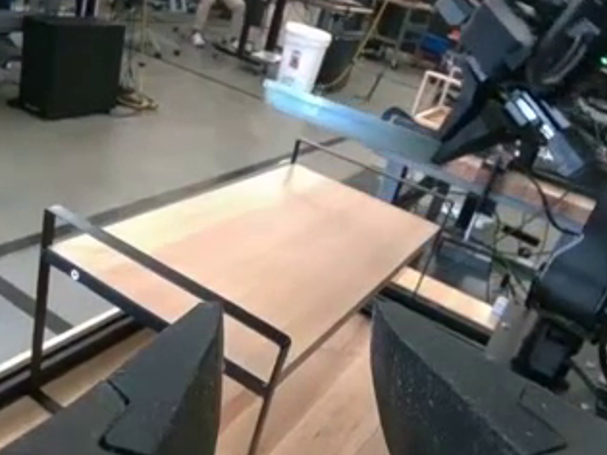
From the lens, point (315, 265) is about 21.5 in away.
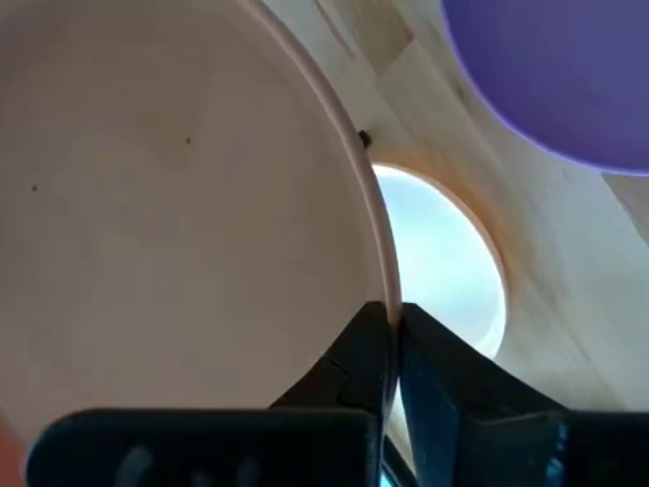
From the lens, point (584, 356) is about 10.6 in away.
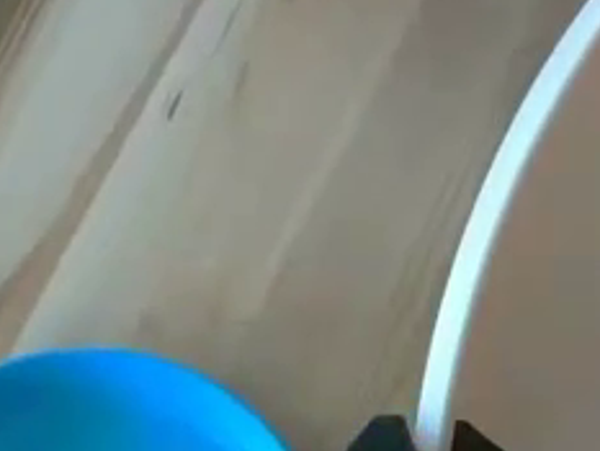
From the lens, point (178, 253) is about 14.5 in away.
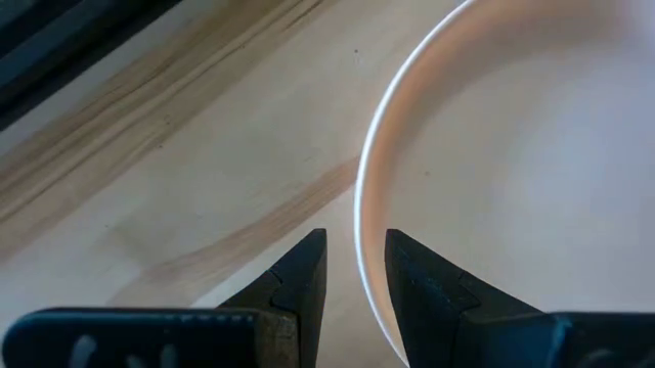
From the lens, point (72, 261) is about 5.0 in away.
